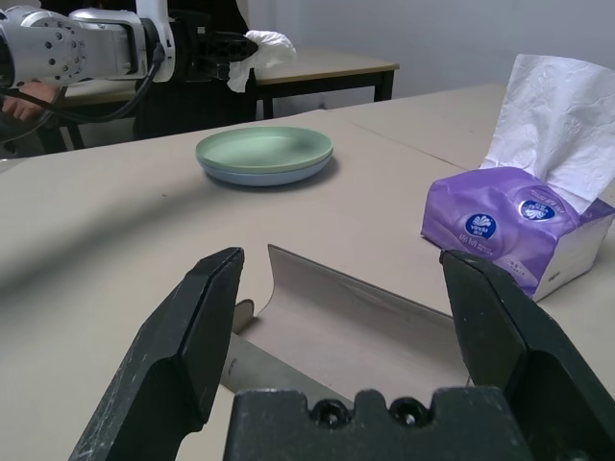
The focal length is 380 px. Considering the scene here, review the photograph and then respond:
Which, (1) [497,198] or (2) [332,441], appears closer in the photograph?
(2) [332,441]

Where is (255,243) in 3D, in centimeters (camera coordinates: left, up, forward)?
(4.6, -1.4, 37.1)

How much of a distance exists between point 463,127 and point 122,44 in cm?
59.9

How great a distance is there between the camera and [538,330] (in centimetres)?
8.0

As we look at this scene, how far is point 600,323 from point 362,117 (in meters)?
0.580

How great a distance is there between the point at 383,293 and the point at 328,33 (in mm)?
2219

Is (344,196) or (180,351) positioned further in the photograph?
(344,196)

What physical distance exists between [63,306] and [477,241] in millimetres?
337

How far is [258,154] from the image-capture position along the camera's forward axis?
560 millimetres

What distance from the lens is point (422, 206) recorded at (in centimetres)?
43.6

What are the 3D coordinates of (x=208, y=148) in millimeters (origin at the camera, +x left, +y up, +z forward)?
(133, 113, 535)

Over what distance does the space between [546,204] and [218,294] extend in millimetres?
284

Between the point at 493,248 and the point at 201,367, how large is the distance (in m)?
0.284

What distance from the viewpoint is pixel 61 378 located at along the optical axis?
235mm

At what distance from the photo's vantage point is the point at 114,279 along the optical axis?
1.055ft

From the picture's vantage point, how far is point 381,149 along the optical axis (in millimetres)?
604

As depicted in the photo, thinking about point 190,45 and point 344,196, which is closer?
point 190,45

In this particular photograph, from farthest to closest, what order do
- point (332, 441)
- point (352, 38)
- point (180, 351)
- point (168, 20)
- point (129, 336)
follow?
point (352, 38)
point (168, 20)
point (129, 336)
point (180, 351)
point (332, 441)

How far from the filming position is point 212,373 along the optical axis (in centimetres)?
9.6

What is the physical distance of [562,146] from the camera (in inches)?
11.80

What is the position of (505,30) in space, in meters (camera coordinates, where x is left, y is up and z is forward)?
(-0.741, 0.724, 1.371)

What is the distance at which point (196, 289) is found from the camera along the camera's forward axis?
0.096m

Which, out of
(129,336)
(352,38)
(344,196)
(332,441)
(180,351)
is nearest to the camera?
(332,441)
